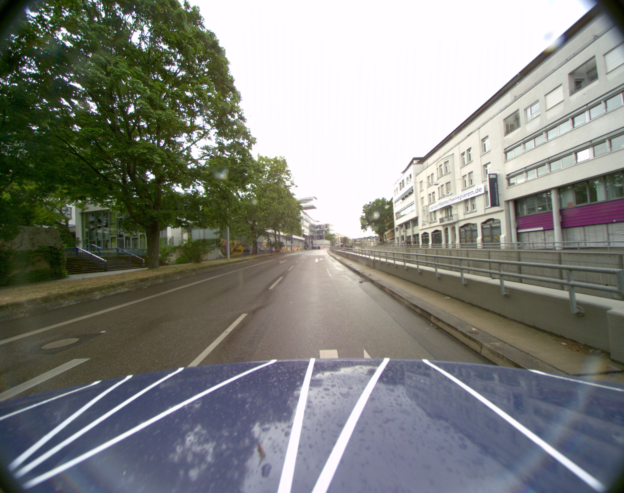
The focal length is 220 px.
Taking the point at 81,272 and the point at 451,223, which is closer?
the point at 81,272

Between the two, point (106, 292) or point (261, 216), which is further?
point (261, 216)

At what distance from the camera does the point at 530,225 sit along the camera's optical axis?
932 inches

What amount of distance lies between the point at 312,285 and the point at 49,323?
297 inches

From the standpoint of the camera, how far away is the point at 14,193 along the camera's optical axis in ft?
25.4

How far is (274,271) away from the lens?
49.3 ft

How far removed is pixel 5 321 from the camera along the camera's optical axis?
536cm

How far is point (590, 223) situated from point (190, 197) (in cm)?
3435

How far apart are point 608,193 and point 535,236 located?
648 centimetres

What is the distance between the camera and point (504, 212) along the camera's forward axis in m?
25.8

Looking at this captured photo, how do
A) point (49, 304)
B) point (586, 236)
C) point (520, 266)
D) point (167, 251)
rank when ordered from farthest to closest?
point (167, 251) → point (586, 236) → point (520, 266) → point (49, 304)

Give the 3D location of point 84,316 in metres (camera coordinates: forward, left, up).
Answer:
(5.98, 6.24, -1.84)

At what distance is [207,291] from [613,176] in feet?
99.1

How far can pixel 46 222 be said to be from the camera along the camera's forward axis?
50.4ft

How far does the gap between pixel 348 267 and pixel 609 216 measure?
21.6 metres

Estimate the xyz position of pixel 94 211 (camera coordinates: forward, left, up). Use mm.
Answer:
(34798, 34645, 5963)

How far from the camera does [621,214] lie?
16664 millimetres

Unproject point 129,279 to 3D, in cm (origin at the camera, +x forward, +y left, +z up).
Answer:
(1107, 928, -152)

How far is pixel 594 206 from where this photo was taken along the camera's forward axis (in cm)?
1821

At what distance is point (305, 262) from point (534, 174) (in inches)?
1118

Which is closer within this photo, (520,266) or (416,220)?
(520,266)

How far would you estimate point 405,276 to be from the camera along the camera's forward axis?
7.79 meters

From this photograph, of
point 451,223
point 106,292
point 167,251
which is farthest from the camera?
point 451,223
